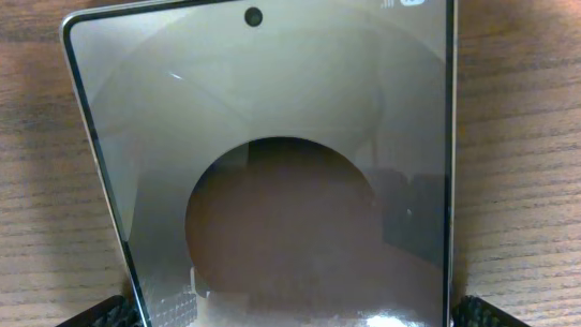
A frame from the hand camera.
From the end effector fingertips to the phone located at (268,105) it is 5.7cm.
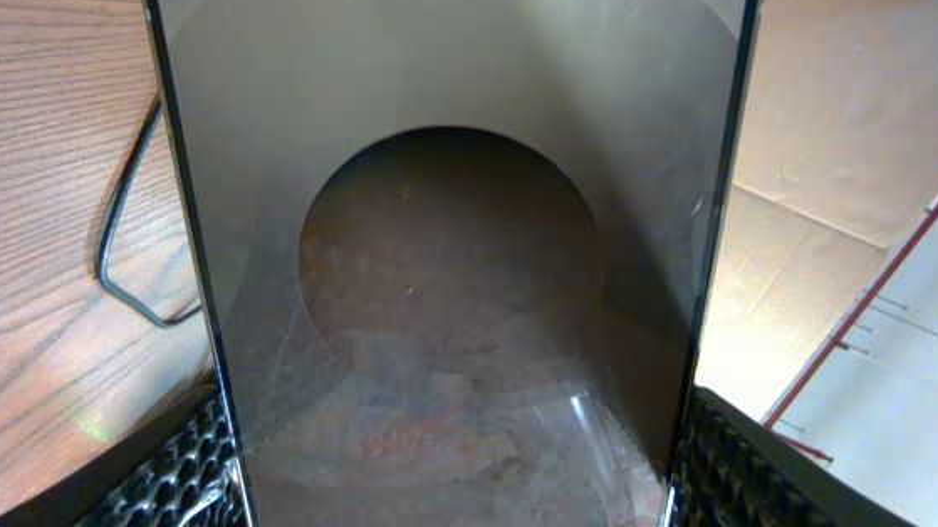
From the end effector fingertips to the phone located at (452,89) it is 5.6cm.
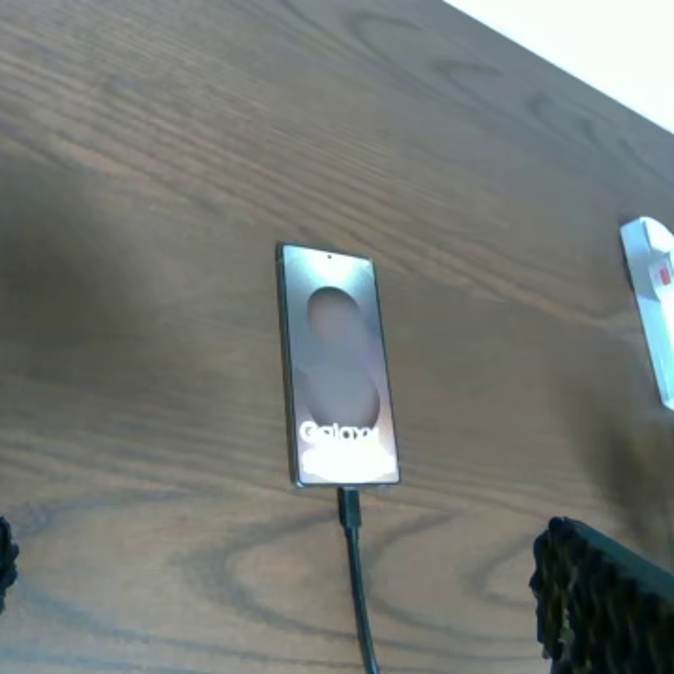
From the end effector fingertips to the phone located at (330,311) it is 32.3cm.
